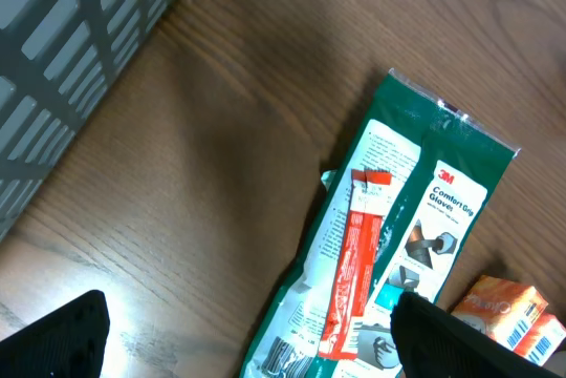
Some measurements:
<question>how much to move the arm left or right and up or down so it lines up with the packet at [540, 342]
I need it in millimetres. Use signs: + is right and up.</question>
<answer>(247, -169)</answer>
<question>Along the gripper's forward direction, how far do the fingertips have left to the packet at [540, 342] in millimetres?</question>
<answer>129</answer>
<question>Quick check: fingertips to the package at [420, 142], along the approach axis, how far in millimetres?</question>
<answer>194</answer>
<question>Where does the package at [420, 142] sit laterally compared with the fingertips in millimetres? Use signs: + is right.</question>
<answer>141</answer>
